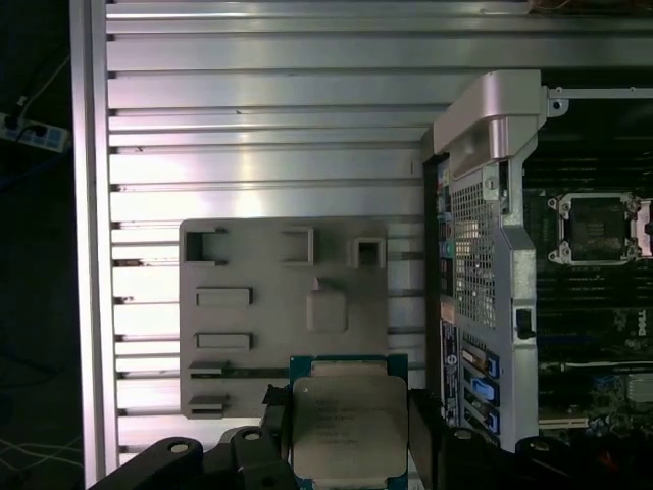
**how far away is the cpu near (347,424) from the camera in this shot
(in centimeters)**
Its depth is about 14.4cm.

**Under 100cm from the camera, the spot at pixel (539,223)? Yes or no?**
yes

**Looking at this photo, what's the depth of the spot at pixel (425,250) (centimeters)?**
Its depth is about 41.6cm.

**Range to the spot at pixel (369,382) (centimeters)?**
It's about 14.6cm away.

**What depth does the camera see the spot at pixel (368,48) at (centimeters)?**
Depth: 42.9cm.

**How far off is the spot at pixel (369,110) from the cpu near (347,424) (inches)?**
Around 14.1in, point to point.

